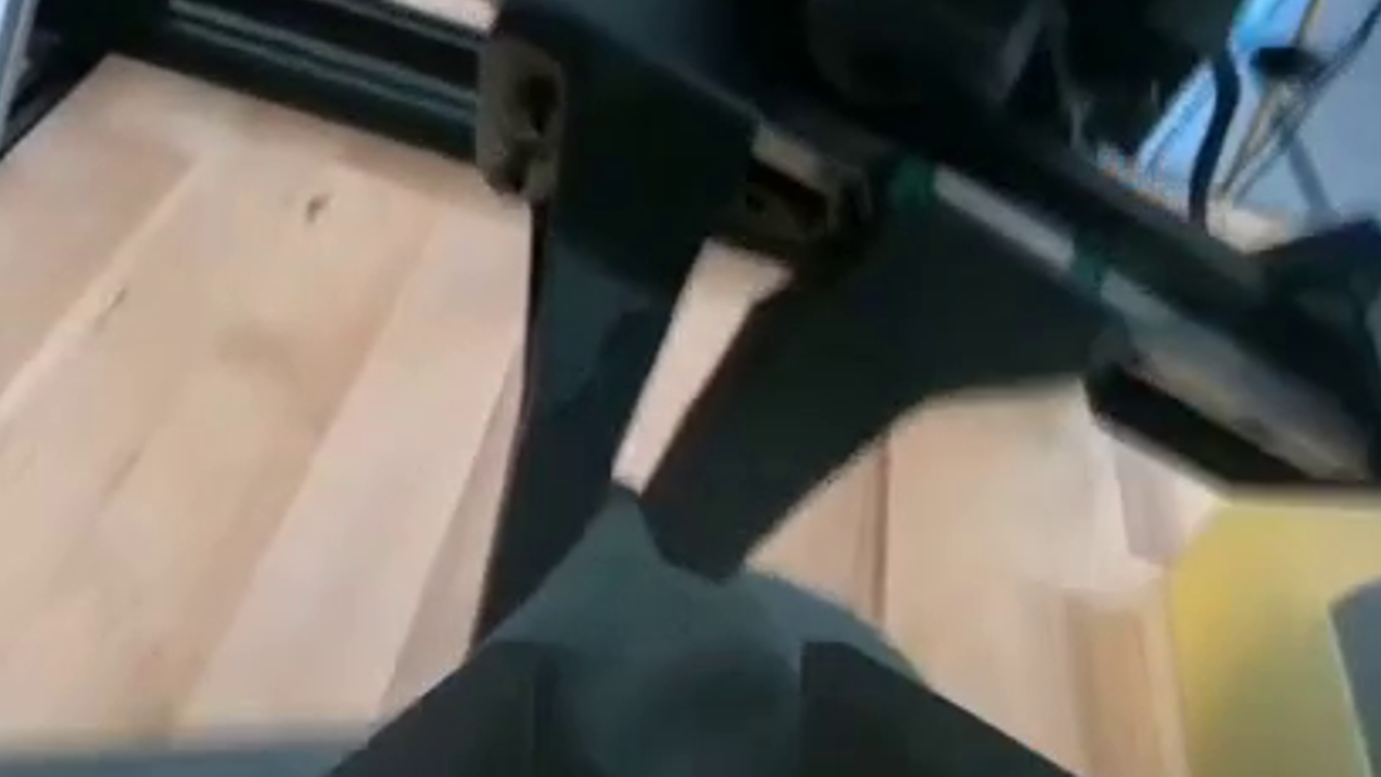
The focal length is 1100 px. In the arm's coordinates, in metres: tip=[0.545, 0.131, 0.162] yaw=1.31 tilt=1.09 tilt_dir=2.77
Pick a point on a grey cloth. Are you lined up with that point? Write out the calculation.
Grey cloth: at (653, 714)
Spot straight below the gripper: (657, 731)
Gap right in the image ≈ -0.001 m
Gap up in the image ≈ 0.002 m
Image right, in the arm's axes = (cos(yaw), sin(yaw)) = (cos(1.31), sin(1.31)) = (0.258, 0.966)
Image up, in the arm's axes = (-sin(yaw), cos(yaw)) = (-0.966, 0.258)
Move = gap right × image right + gap up × image up = -0.001 × (0.258, 0.966) + 0.002 × (-0.966, 0.258) = (-0.002, 0.000) m
New position = tip + move = (0.545, 0.131) + (-0.002, 0.000) = (0.543, 0.131) m
Distance to move = √((-0.002)² + 0.000²) = 0.002 m
Lined up (within 0.02 m)? 0.002 < 0.02, so yes
